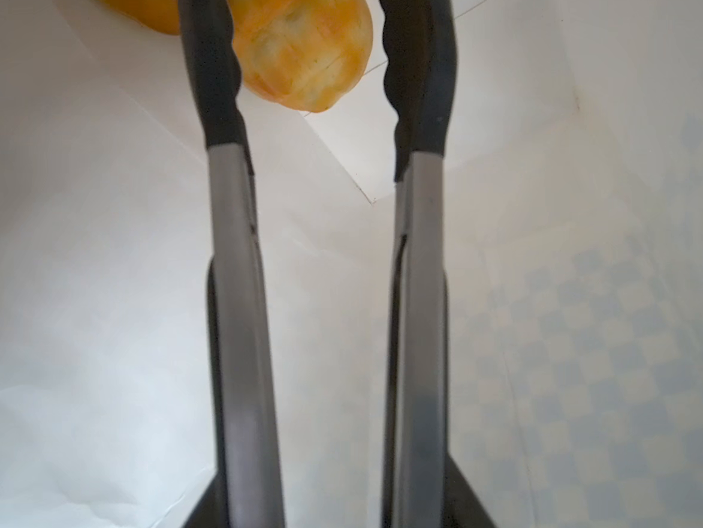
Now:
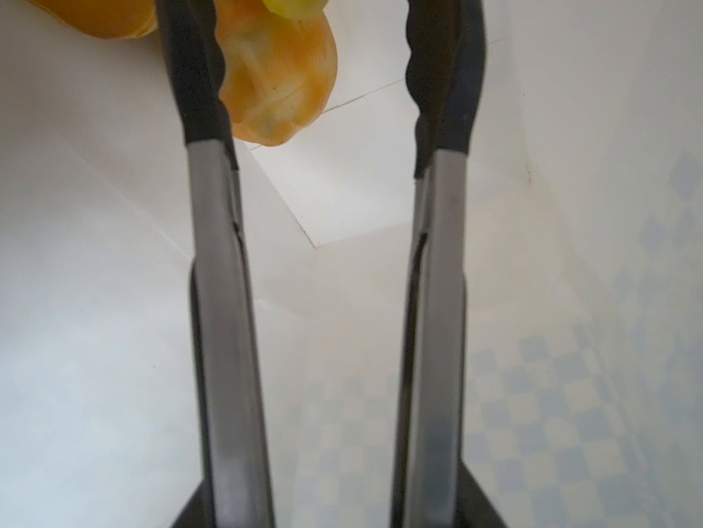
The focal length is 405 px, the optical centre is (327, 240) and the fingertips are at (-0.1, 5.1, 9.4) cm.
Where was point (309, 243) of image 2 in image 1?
[365, 199]
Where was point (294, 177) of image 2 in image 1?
[344, 138]
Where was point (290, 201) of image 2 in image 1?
[344, 160]
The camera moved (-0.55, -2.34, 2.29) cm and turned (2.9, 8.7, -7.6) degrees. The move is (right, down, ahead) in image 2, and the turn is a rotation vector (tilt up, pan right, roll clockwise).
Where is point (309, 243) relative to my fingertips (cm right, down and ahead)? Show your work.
Same point in image 1: (365, 199)
Lens distortion: small, but non-square pixels can throw off triangulation
Depth ≈ 30.7 cm
Right of the camera = (x - centre x) * depth / focal length = (309 - 327) * 30.7 / 405 = -1.4 cm
Down from the camera = (y - centre y) * depth / focal length = (243 - 240) * 30.7 / 405 = 0.2 cm
From the fingertips = (right, down, depth) - fingertips = (-1.4, 0.2, 30.7) - (-0.1, 5.1, 9.4) = (-1.3, -4.9, 21.3) cm
If I closed now, would that point be between the fingertips? no
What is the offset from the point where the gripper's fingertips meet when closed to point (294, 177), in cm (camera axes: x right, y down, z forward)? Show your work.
Same point in image 1: (344, 138)
Lens distortion: small, but non-square pixels can throw off triangulation
Depth ≈ 27.7 cm
Right of the camera ≈ -2.3 cm
Down from the camera ≈ -4.0 cm
From the fingertips = (right, down, depth) - fingertips = (-2.3, -4.0, 27.7) - (-0.1, 5.1, 9.4) = (-2.2, -9.1, 18.3) cm
If I closed now, would that point be between the fingertips? no
